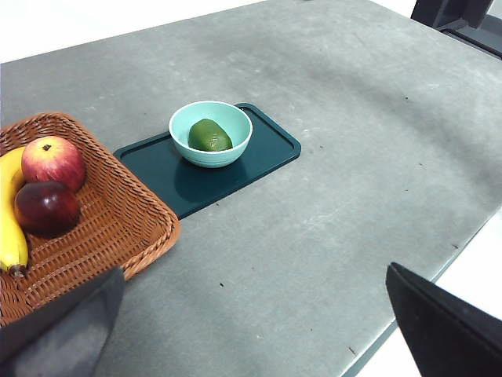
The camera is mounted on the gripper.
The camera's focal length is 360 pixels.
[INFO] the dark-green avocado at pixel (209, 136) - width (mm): 59
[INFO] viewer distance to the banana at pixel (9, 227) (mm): 392
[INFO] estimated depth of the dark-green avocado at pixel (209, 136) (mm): 529
